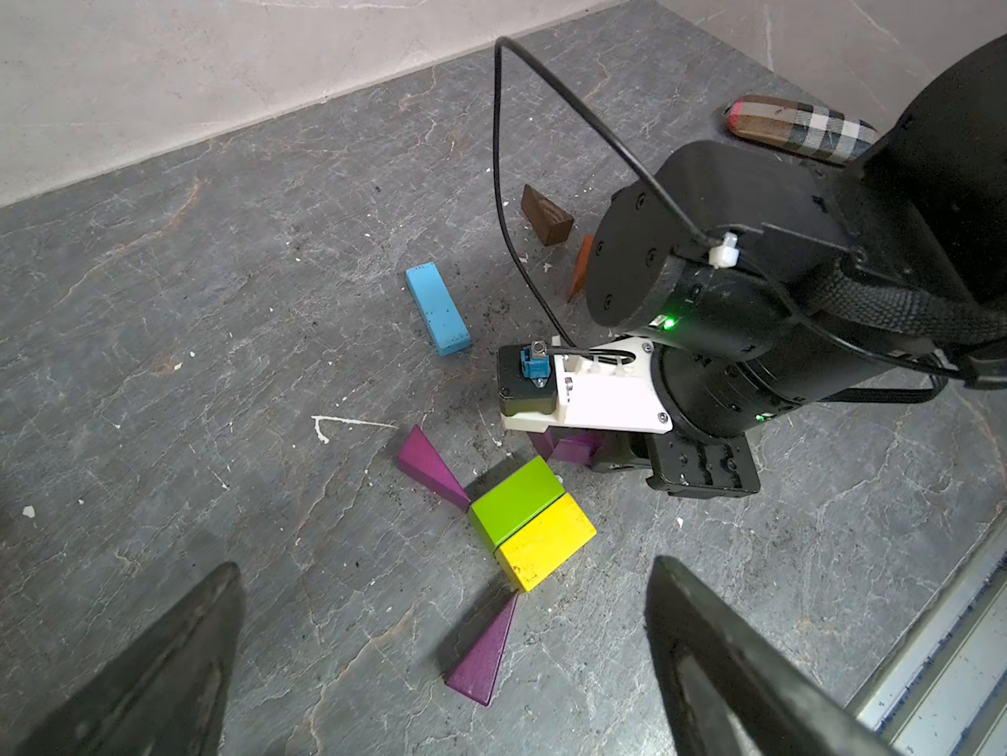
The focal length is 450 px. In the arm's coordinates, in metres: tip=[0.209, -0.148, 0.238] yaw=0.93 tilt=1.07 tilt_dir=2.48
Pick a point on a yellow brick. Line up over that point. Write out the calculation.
Yellow brick: pixel (560, 531)
Going straight down, the gripper lands at: (437, 638)
Offset right in the picture ≈ 0.079 m
Offset up in the picture ≈ 0.054 m
Picture right, in the arm's axes = (cos(yaw), sin(yaw)) = (cos(0.93), sin(0.93)) = (0.598, 0.802)
Picture up, in the arm's axes = (-sin(yaw), cos(yaw)) = (-0.802, 0.598)
Move = offset right * picture right + offset up * picture up = 0.079 * (0.598, 0.802) + 0.054 * (-0.802, 0.598) = (0.004, 0.096) m
Target = tip + move = (0.209, -0.148) + (0.004, 0.096) = (0.213, -0.052) m
Distance to move = sqrt(0.004^2 + 0.096^2) = 0.096 m
Already lined up (within 0.02 m)? 0.096 >= 0.02, so no
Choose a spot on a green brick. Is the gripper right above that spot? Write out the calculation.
Green brick: pixel (529, 492)
Going straight down, the gripper lands at: (437, 638)
Offset right in the picture ≈ 0.061 m
Offset up in the picture ≈ 0.077 m
Picture right, in the arm's axes = (cos(yaw), sin(yaw)) = (cos(0.93), sin(0.93)) = (0.598, 0.802)
Picture up, in the arm's axes = (-sin(yaw), cos(yaw)) = (-0.802, 0.598)
Move = offset right * picture right + offset up * picture up = 0.061 * (0.598, 0.802) + 0.077 * (-0.802, 0.598) = (-0.025, 0.095) m
Target = tip + move = (0.209, -0.148) + (-0.025, 0.095) = (0.184, -0.053) m
Distance to move = sqrt((-0.025)^2 + 0.095^2) = 0.098 m
Lined up (within 0.02 m)? 0.098 >= 0.02, so no
